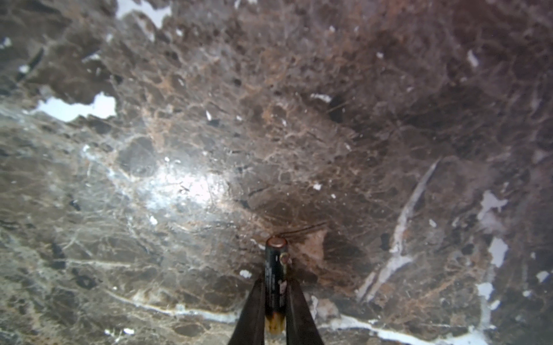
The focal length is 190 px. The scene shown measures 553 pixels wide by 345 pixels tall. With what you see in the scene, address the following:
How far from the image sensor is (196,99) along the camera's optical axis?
0.077 m

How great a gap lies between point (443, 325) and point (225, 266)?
0.118 meters

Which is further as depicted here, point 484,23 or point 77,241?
point 77,241

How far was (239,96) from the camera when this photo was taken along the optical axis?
7.6 cm

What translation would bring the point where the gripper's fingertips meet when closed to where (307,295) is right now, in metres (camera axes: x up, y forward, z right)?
(-0.005, 0.004, 0.018)

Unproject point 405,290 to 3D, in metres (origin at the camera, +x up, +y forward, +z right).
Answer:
(-0.052, 0.097, 0.066)

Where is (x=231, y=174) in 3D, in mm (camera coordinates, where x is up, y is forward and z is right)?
(2, 84, -19)

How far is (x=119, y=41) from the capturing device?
7.2 centimetres

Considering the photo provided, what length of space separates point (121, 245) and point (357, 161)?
114 millimetres

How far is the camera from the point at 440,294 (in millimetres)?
98

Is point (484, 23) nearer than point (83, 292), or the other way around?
point (484, 23)

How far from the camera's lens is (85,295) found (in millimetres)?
98

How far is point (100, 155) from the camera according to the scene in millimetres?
82

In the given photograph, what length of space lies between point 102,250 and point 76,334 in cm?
5.4

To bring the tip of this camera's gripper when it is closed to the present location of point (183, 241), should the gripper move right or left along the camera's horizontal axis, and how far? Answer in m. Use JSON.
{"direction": "left", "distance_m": 0.042}

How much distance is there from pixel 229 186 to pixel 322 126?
0.150ft

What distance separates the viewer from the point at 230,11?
0.070 meters

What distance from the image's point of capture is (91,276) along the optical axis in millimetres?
96

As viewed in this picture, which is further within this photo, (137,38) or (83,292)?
(83,292)

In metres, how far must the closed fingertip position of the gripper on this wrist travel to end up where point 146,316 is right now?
0.069

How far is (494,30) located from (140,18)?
129 millimetres

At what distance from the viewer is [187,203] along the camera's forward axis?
0.087 metres

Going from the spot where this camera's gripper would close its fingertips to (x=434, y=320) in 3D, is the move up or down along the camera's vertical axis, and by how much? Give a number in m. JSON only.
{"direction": "down", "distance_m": 0.019}

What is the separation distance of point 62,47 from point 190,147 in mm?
56

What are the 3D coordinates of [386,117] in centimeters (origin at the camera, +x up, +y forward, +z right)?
(2.3, 7.8, 4.5)
